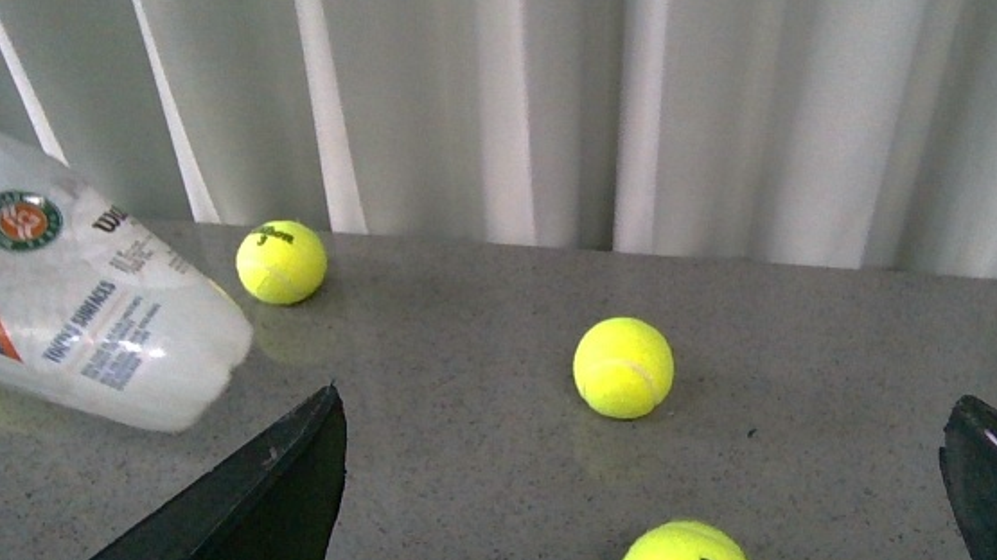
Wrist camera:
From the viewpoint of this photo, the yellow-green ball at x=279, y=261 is 55.6cm away.
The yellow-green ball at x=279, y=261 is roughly 6.8cm across.
